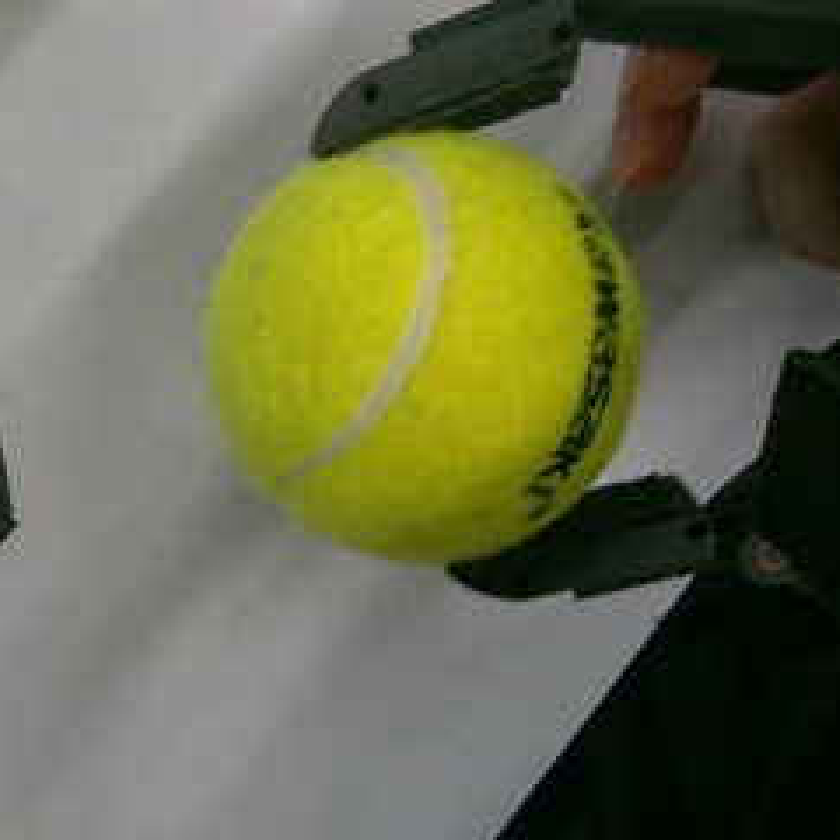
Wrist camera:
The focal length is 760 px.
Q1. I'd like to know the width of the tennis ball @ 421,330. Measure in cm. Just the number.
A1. 6.1

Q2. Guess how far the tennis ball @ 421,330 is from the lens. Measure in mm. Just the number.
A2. 95

